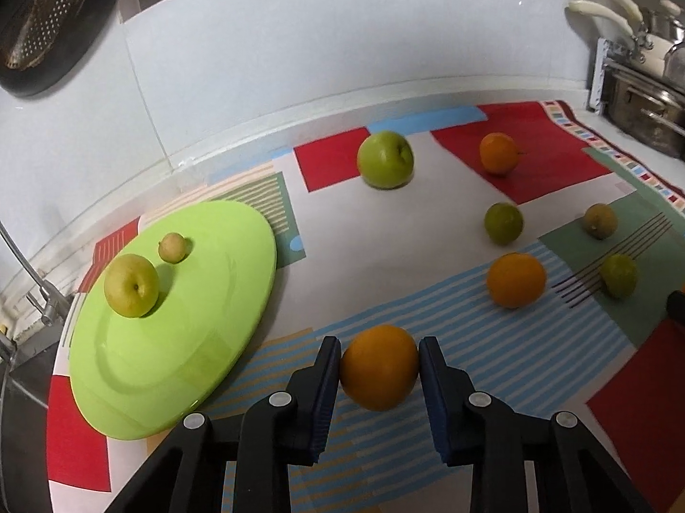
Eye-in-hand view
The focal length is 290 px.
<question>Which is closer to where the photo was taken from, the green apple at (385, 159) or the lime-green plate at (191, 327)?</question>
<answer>the lime-green plate</answer>
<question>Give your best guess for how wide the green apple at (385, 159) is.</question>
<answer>about 48 millimeters</answer>
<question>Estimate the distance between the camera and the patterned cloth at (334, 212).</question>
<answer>about 235 millimeters</answer>
